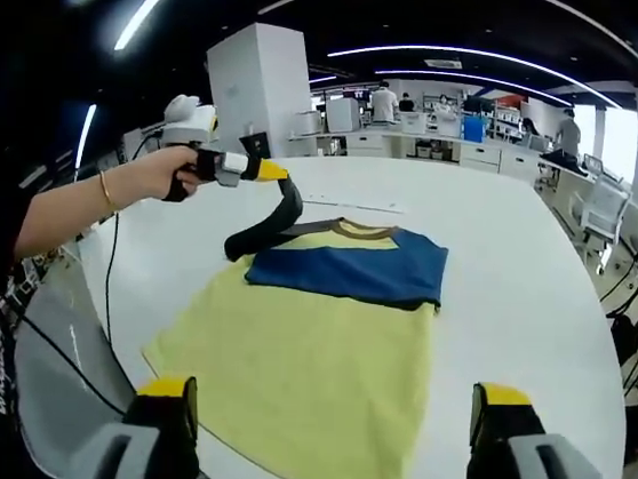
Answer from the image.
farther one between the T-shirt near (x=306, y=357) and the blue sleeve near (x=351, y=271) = The blue sleeve
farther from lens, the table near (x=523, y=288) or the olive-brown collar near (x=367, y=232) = The olive-brown collar
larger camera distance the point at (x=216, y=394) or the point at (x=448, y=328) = The point at (x=448, y=328)
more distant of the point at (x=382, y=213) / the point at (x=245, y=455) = The point at (x=382, y=213)
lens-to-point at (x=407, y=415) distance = 16.2 centimetres
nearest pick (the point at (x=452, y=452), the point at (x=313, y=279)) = The point at (x=452, y=452)
